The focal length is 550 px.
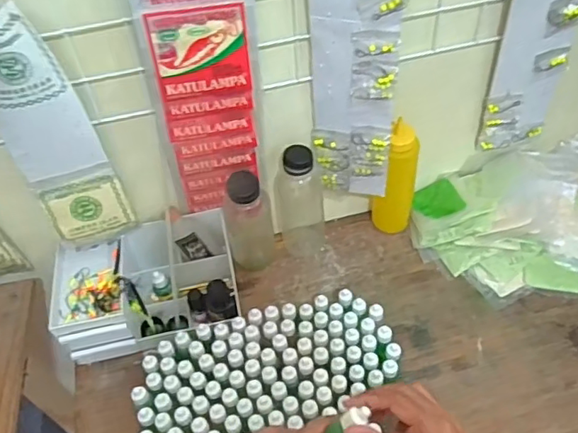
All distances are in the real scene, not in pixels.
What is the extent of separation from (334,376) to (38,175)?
1.376 feet

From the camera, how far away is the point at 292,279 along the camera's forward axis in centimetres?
80.7

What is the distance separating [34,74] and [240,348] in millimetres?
394

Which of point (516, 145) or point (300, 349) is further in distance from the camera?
point (516, 145)

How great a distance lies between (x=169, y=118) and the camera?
614 mm

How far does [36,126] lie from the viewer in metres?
0.578

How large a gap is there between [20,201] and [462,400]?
0.643 metres

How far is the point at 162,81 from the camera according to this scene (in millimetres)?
572

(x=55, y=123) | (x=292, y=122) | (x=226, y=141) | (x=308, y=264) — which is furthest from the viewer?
(x=308, y=264)

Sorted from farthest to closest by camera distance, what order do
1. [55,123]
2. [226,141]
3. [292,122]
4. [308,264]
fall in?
[308,264] → [292,122] → [226,141] → [55,123]

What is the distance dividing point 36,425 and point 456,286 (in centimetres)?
60.5

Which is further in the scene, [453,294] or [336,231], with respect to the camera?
[336,231]

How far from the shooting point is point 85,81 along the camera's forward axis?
57.6 cm

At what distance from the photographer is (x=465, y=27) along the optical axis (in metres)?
0.661

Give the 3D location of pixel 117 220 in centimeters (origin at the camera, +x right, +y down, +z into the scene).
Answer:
(-22.0, 0.5, 70.9)

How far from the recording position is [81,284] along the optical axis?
28.55 inches

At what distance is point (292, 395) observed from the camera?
0.658 m

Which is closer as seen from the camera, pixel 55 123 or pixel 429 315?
pixel 55 123

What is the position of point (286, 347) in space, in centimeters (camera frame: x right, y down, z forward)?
(-0.3, 16.6, 69.7)

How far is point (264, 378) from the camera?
0.673 m

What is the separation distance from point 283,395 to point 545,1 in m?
0.556

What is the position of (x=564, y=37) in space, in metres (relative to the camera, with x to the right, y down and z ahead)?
(0.347, -0.226, 0.673)

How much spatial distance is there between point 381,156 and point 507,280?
0.265m
